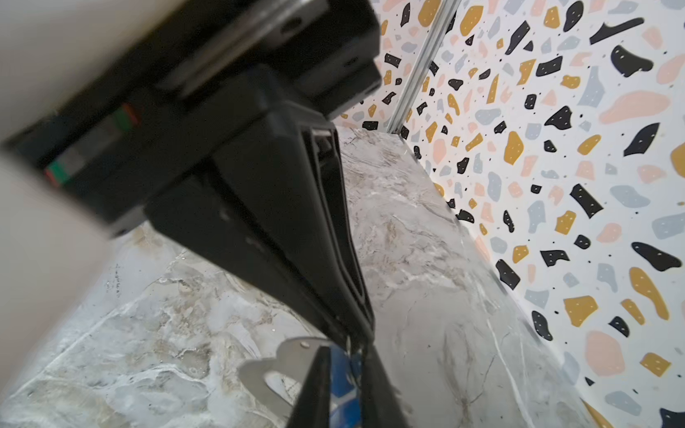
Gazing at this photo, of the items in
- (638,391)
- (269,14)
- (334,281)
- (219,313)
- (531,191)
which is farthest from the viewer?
(531,191)

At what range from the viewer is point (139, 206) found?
69 millimetres

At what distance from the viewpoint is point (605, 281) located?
0.43m

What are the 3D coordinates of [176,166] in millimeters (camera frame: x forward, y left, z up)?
(63, 38, 10)

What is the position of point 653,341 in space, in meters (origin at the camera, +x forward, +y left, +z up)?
(0.386, -0.433, -0.165)

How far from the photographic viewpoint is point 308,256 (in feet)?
0.25

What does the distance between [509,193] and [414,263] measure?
10.04 inches

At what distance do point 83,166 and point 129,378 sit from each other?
0.31 metres

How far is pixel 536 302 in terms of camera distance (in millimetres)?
527

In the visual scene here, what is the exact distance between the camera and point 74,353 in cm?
28.5

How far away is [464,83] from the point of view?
0.67 m

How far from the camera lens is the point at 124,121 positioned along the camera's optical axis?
0.06m

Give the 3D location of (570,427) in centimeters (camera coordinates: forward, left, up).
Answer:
(40.1, -32.5, -28.4)

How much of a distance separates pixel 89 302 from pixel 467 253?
2.010 ft

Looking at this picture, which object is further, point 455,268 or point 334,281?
point 455,268

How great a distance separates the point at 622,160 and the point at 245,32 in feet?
1.87

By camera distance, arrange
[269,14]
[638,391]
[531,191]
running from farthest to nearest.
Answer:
1. [531,191]
2. [638,391]
3. [269,14]

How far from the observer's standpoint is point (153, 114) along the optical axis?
2.40 inches

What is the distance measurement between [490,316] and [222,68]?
0.55 metres

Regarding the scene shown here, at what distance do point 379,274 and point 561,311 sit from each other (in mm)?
329

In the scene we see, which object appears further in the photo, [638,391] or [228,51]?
[638,391]

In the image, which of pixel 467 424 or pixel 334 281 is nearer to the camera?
pixel 334 281

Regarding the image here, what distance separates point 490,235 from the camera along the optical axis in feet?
2.01
